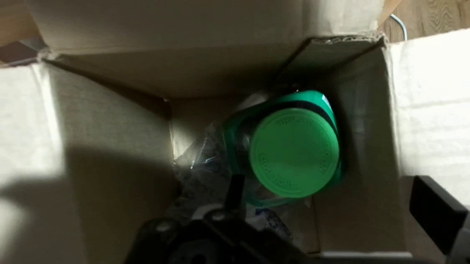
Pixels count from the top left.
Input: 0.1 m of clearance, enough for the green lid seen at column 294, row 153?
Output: Yes.
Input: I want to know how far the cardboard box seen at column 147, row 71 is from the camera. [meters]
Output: 0.191
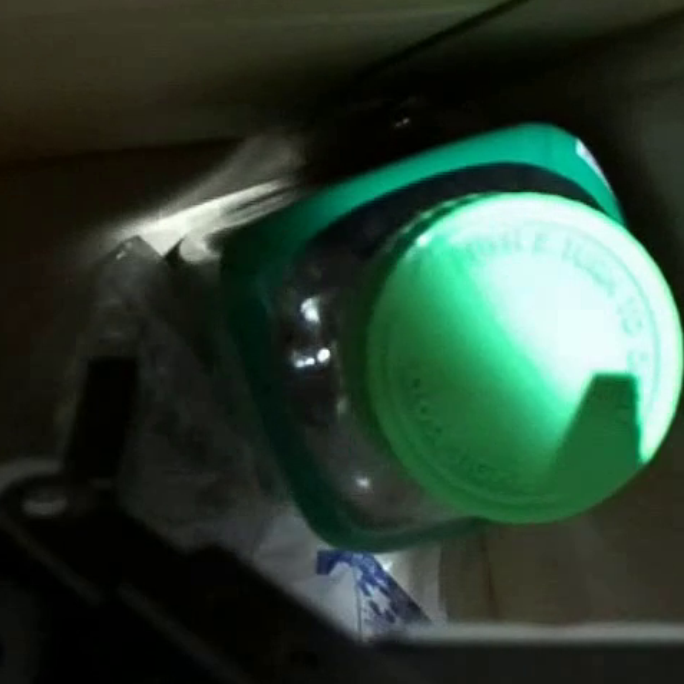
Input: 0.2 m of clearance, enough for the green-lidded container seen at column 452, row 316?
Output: Yes.
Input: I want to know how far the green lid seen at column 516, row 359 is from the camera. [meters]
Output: 0.179
